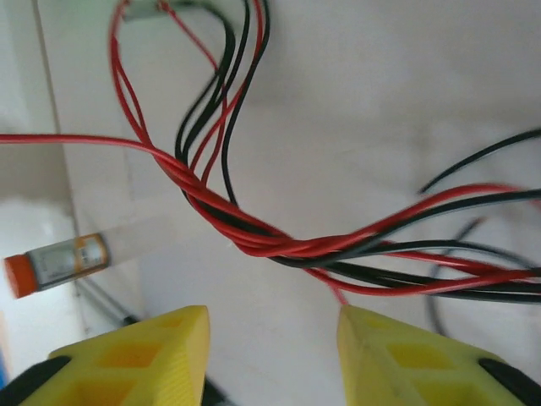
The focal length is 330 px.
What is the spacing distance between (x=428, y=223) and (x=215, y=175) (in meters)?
0.159

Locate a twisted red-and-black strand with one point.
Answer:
[288, 247]

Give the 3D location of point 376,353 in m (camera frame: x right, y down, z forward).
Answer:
(0.021, 0.030, 0.066)

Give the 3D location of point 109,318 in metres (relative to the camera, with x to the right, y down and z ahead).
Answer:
(-0.252, 0.183, 0.522)

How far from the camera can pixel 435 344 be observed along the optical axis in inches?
2.75

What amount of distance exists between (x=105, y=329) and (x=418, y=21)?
0.603 metres

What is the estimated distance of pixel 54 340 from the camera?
603mm

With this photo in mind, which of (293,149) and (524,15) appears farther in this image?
(293,149)

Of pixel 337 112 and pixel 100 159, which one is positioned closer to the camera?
pixel 337 112

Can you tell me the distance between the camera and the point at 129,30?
0.296 meters

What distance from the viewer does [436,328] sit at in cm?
16.8

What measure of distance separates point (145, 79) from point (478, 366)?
0.312 meters

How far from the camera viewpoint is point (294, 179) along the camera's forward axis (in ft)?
0.683

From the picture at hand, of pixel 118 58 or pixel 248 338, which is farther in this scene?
pixel 118 58

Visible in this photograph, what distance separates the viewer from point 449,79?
14.0 cm

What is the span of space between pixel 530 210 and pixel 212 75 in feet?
0.662

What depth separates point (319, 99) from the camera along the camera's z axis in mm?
184

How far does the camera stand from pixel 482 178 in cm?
14.0

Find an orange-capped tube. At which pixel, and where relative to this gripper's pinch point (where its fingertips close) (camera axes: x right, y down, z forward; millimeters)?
[55,260], offset (-266, 38, 314)
